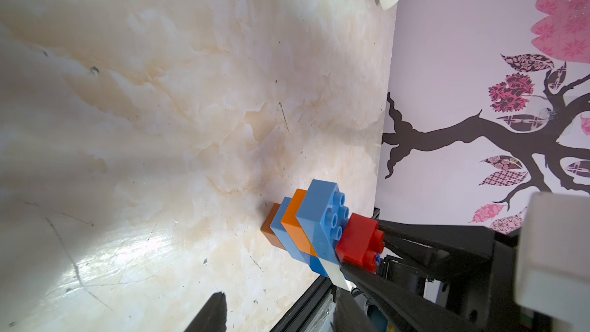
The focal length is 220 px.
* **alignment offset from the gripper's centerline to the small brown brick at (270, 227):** Left 0.6 centimeters, then down 3.1 centimeters.
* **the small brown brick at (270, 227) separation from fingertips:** 9.6 centimeters.
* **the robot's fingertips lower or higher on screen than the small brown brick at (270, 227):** Lower.
